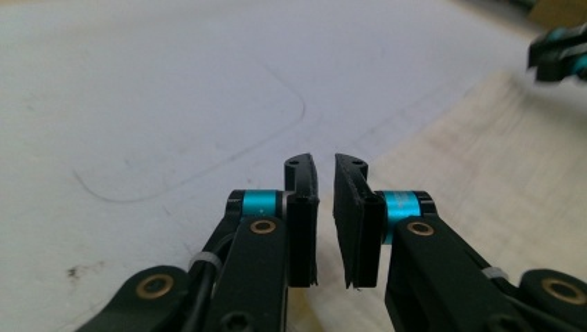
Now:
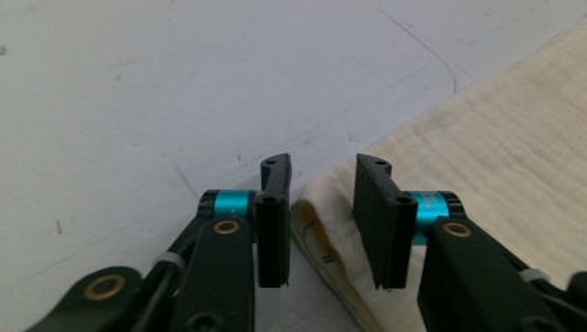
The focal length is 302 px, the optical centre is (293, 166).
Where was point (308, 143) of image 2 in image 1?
[183, 150]
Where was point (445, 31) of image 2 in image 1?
[303, 73]
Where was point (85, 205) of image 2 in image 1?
out of view
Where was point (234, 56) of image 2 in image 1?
[133, 92]
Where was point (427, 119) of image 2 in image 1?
[278, 132]
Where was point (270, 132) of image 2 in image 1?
[155, 144]
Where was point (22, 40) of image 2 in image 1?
out of view
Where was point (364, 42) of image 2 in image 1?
[240, 81]
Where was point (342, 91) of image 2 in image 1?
[216, 115]
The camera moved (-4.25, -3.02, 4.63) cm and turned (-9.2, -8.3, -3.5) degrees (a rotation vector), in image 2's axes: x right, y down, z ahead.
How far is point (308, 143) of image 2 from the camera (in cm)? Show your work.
Match in image 1: (183, 150)
Lens distortion: small
With the camera's turn undone = (183, 150) rotated by (9.2, 8.3, 3.5) degrees = (231, 97)
Parallax in x = 231 - 308 = -77 px
Pixels from centre = 231 - 293 = -62 px
Depth = (focal length * move right - pixels from centre * move ahead) / parallax = (302 * (-4.25) - (-62) * 4.63) / (-77) = (-1283.5 - (-287.06)) / (-77) = -996.44 / (-77) = 12.9 cm
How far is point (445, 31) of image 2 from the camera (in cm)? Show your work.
Match in image 1: (303, 73)
Lens distortion: small
With the camera's turn undone = (303, 73) rotated by (9.2, 8.3, 3.5) degrees = (357, 17)
Parallax in x = 357 - 445 = -88 px
Pixels from centre = 357 - 293 = 64 px
Depth = (focal length * move right - pixels from centre * move ahead) / parallax = (302 * (-4.25) - 64 * 4.63) / (-88) = (-1283.5 - 296.32) / (-88) = -1579.82 / (-88) = 18.0 cm
